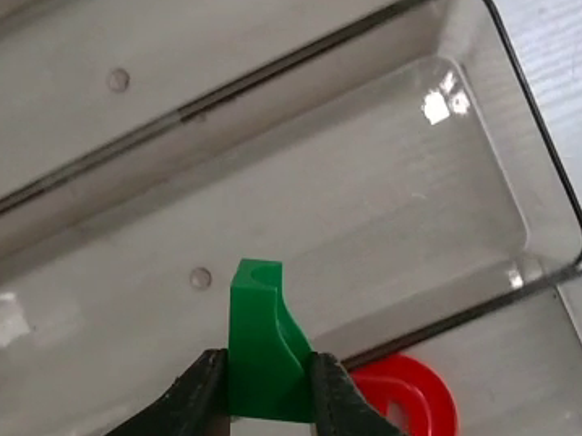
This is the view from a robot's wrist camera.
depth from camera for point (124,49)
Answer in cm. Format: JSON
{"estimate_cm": 23.7}
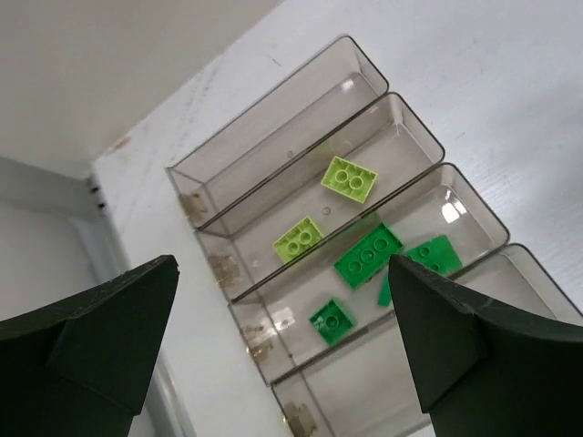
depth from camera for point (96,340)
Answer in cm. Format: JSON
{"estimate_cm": 9.2}
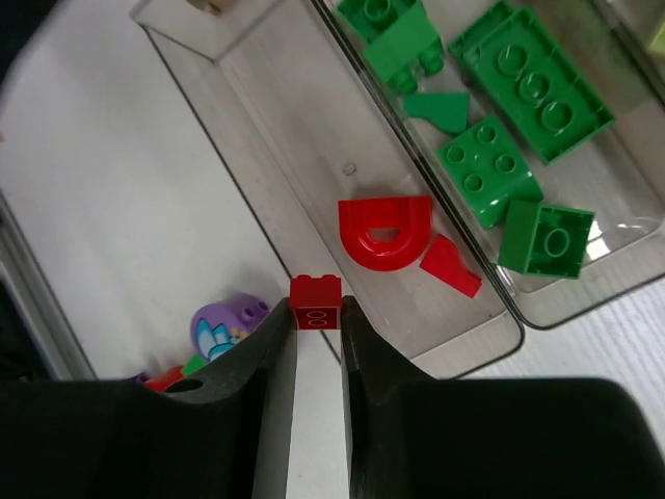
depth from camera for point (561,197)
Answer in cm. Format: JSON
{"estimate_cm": 20.1}
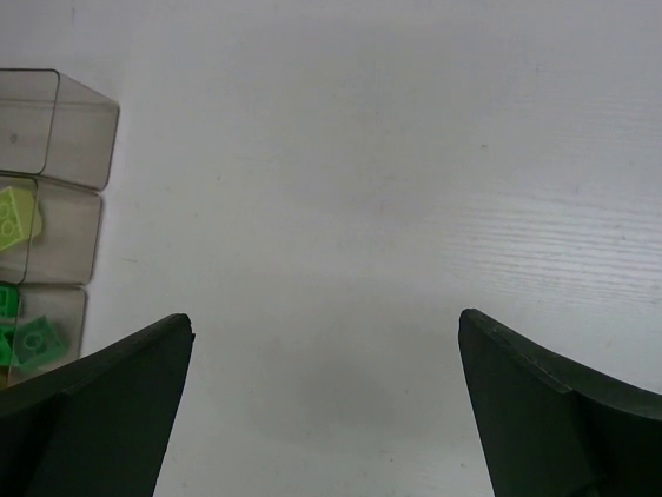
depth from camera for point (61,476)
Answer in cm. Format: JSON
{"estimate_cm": 8.0}
